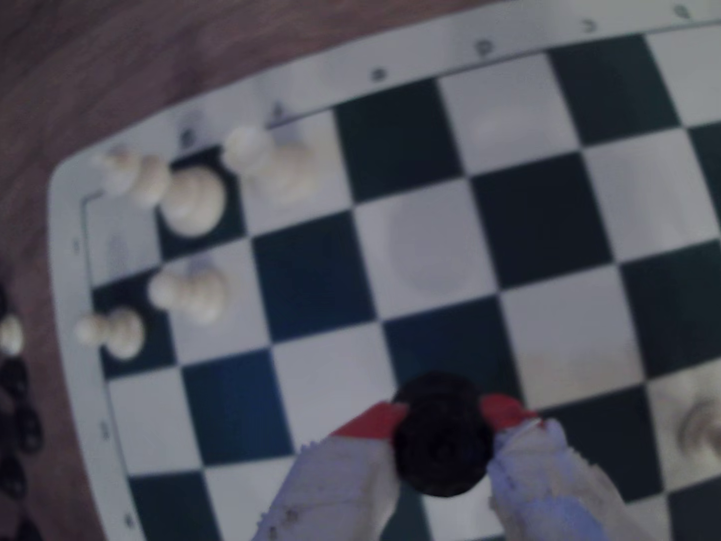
Depth reading at the surface at 482,233?
A) 35.6cm B) 18.4cm
B) 18.4cm

is the camera less than 10cm away from the surface at 232,372
A) No B) Yes
A) No

Which one's nearer, the surface at 562,113 or the surface at 707,477?
A) the surface at 562,113 B) the surface at 707,477
B) the surface at 707,477

What's the camera depth reading for the surface at 80,68?
A) 17.1cm B) 12.2cm C) 8.7cm D) 24.0cm
D) 24.0cm

The surface at 181,350 closer than 50cm to the lens?
A) Yes B) No
A) Yes

depth of the surface at 321,425
A) 10.0cm B) 19.0cm C) 5.3cm
B) 19.0cm

